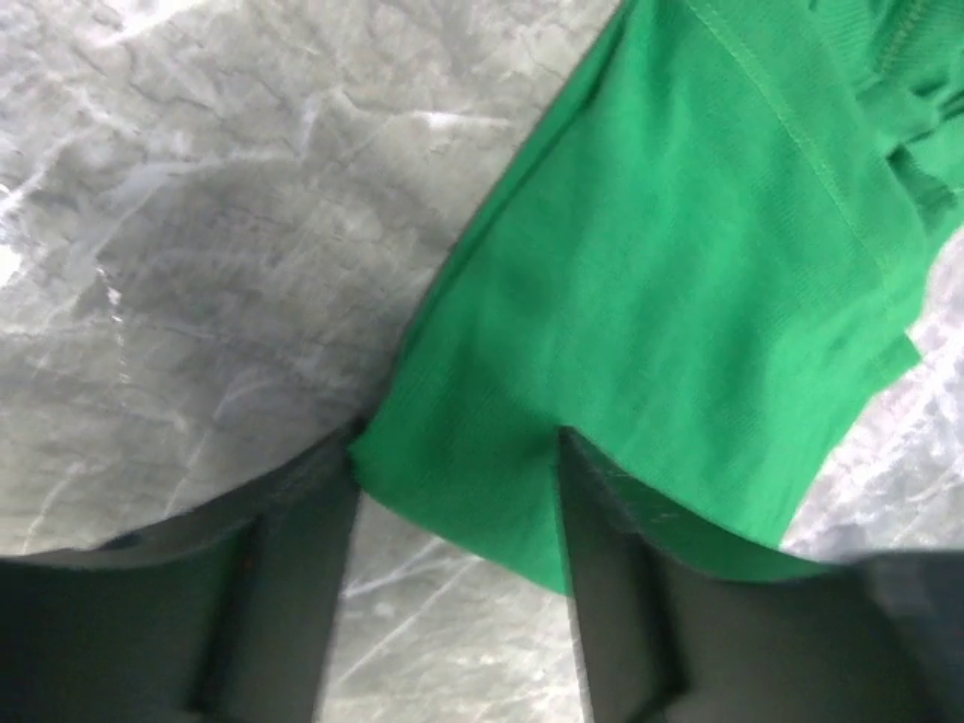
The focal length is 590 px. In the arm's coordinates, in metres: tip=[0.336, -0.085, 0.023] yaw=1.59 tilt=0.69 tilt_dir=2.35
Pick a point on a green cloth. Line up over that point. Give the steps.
Green cloth: at (687, 277)
Going straight down, the gripper lands at: (456, 435)
Error right in the picture ≈ 0.068 m
Error up in the picture ≈ 0.034 m
Picture right, in the arm's axes = (cos(yaw), sin(yaw)) = (cos(1.59), sin(1.59)) = (-0.019, 1.000)
Picture up, in the arm's axes = (-sin(yaw), cos(yaw)) = (-1.000, -0.019)
Move = error right × picture right + error up × picture up = 0.068 × (-0.019, 1.000) + 0.034 × (-1.000, -0.019) = (-0.035, 0.067) m
New position = tip + move = (0.336, -0.085) + (-0.035, 0.067) = (0.301, -0.018) m
Distance to move = √((-0.035)² + 0.067²) = 0.076 m
Lined up to begin with (within 0.02 m)? 0.076 ≥ 0.02, so no
